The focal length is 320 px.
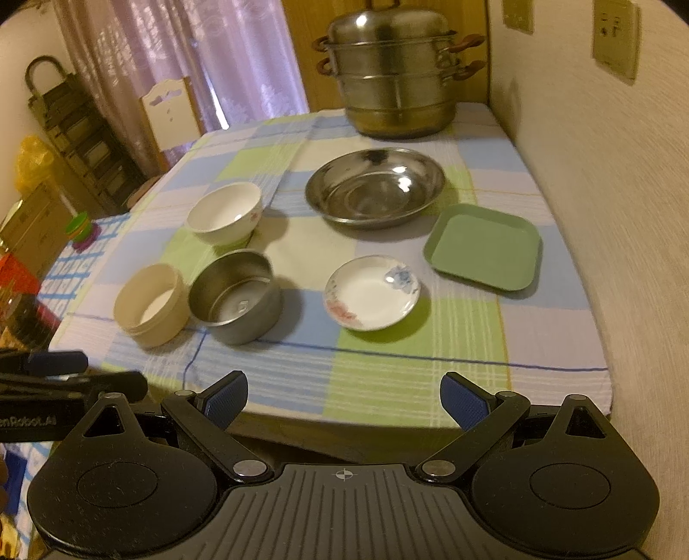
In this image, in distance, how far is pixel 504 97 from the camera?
561mm

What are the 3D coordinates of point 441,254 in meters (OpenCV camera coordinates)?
(0.120, -0.054, 0.383)

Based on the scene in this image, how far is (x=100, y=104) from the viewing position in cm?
153.3

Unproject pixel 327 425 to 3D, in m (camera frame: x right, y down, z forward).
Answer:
(-0.015, 0.119, 0.285)

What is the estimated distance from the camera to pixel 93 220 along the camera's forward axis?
1682 mm

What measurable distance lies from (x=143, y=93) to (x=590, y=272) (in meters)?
2.34

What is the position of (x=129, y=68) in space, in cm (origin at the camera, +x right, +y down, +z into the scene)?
(-137.1, -147.0, 131.0)

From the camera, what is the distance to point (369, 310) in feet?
1.15

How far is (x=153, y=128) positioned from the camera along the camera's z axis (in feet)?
4.62

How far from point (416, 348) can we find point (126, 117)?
8.145 ft

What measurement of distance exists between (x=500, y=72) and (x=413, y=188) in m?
0.45

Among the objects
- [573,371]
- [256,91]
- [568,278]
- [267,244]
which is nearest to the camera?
[573,371]

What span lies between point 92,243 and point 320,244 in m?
1.41

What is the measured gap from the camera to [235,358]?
0.35 metres

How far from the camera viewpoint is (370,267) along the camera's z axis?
379 mm

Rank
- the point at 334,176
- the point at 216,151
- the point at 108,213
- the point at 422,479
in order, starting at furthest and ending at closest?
the point at 108,213
the point at 216,151
the point at 334,176
the point at 422,479

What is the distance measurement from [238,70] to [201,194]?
1.35 metres

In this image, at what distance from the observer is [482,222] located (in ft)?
1.34

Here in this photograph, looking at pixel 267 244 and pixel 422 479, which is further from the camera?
pixel 267 244

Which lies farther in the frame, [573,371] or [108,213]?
[108,213]

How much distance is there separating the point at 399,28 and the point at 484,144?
28.5 centimetres

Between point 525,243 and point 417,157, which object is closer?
point 525,243

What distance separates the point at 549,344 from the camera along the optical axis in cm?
28.4
